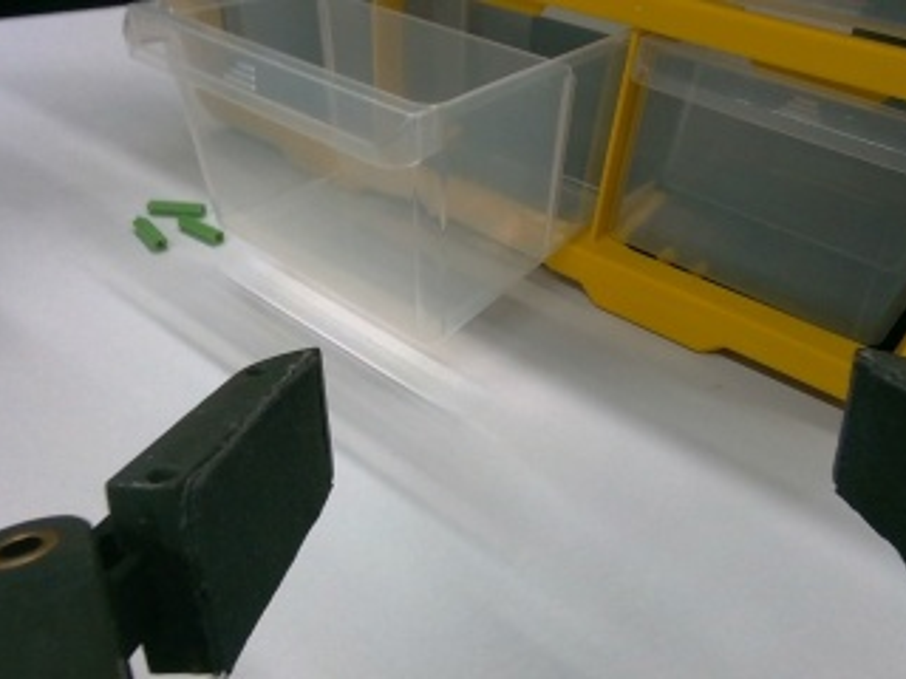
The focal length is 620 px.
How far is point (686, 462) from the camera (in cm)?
20.2
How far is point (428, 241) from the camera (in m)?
0.175
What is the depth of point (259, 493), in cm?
7.3
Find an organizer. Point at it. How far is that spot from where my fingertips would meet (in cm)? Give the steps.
Where the fingertips would meet: pixel (577, 375), depth ≈ 11.2 cm
Organizer: pixel (386, 120), depth ≈ 14.4 cm
Ahead = object depth - fingertip depth = 14.4 - 11.2 = 3.2 cm
Right of the fingertips ≈ -4.2 cm
Down from the fingertips ≈ -5.8 cm
Distance = √(ahead² + right² + down²) = √(3.2² + (-4.2)² + (-5.8)²) = 7.8 cm
